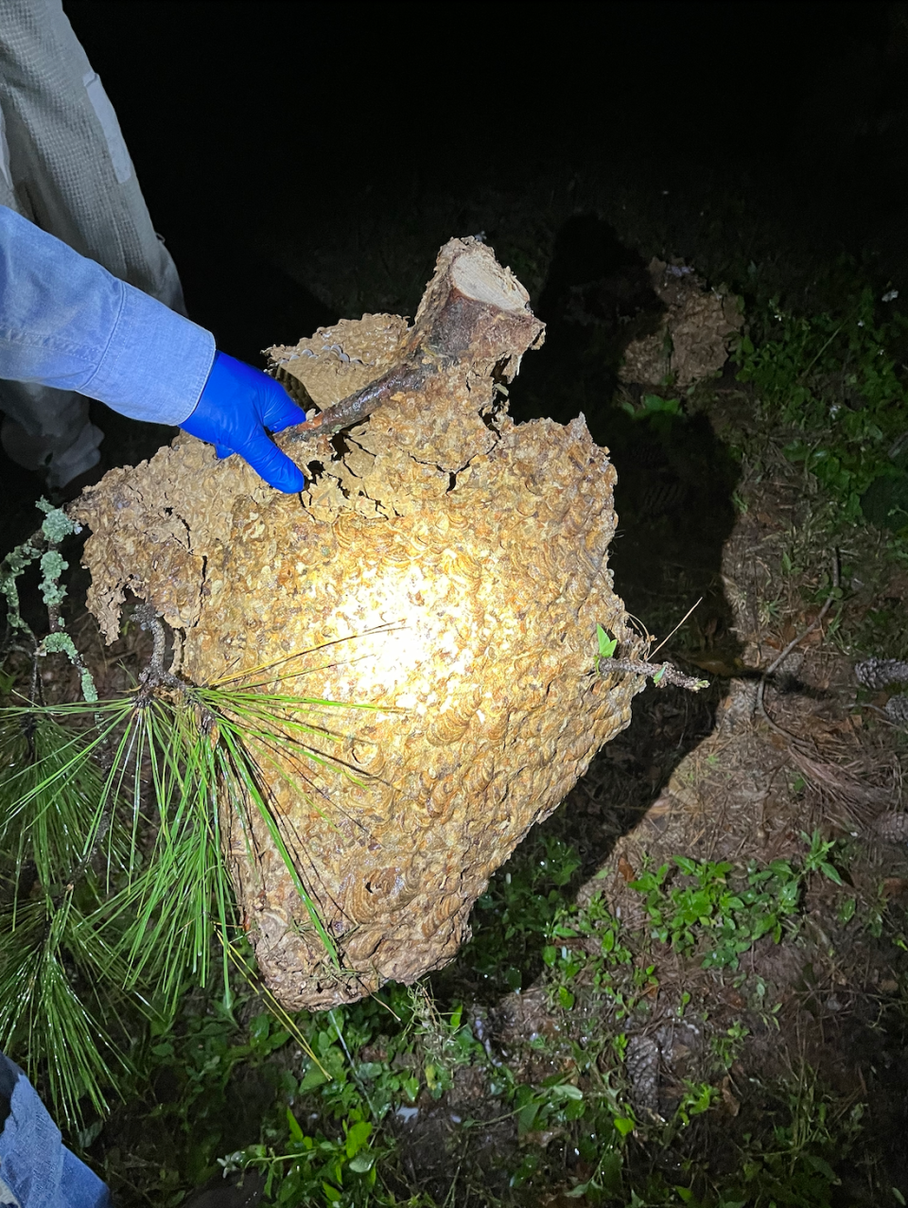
<question>teleop here, will the blue latex glove located at <248, 419> fit between the pads at 0.2 m open? Write 1 for yes and 0 for no.</question>
<answer>1</answer>
<question>How wide does the nest outer envelope located at <404, 626> measure in m? Digits only.</question>
<answer>0.483</answer>
<question>Looking at the thin twig located at <789, 651>, how wide is it in m? Digits only.</question>
<answer>0.007</answer>
<question>From the camera, how far is the thin twig located at <789, 651> in m? Digits only.</question>
<answer>1.287</answer>
